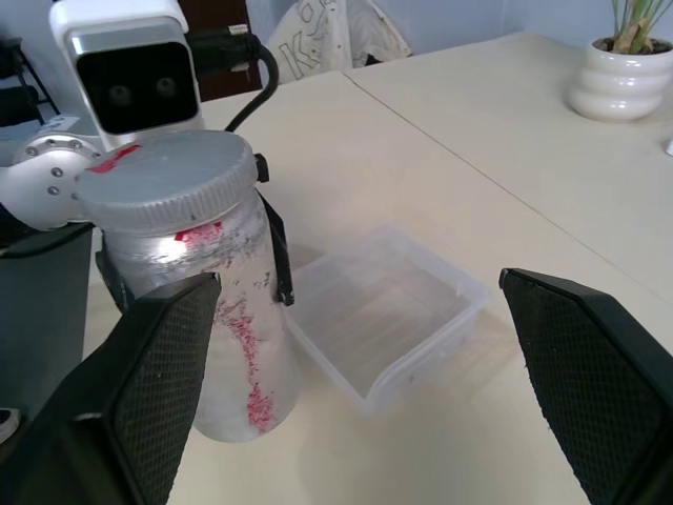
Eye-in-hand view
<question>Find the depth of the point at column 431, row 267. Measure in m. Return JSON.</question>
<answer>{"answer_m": 0.324}</answer>
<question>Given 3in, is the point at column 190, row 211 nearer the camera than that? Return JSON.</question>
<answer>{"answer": false}</answer>
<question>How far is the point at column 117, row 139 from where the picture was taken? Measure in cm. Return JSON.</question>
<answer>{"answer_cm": 18.1}</answer>
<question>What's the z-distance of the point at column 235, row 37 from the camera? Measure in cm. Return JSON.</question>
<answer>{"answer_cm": 18.4}</answer>
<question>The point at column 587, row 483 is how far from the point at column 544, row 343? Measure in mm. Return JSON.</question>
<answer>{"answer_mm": 25}</answer>
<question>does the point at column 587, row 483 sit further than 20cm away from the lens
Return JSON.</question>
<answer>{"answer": false}</answer>
